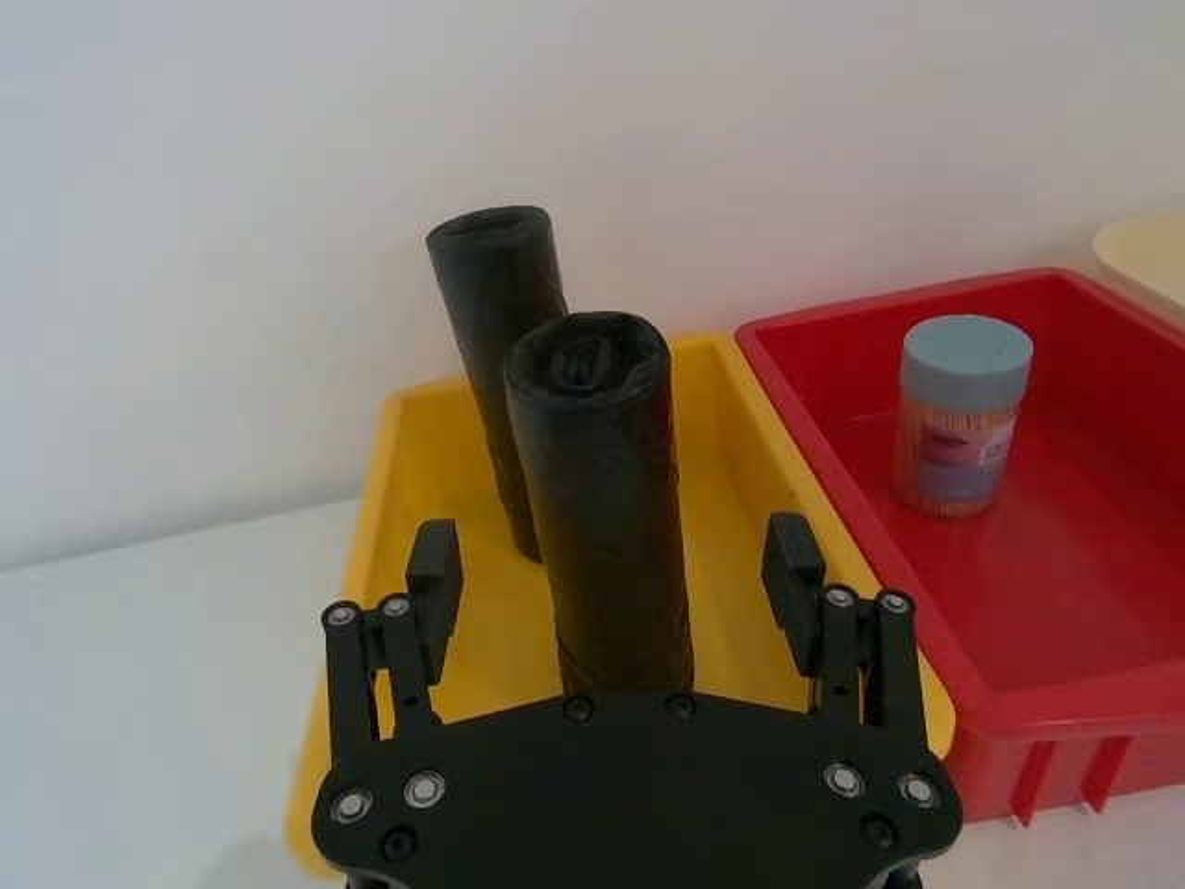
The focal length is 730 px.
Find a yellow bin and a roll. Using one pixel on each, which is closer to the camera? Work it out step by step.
Yellow bin: at (743, 471), depth: about 35.8 cm
Roll: at (589, 375), depth: about 18.1 cm
Compare the depths: 18.1 < 35.8
Closer: roll
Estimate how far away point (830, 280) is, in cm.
41.0
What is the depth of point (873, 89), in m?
0.353
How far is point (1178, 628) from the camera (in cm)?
28.6
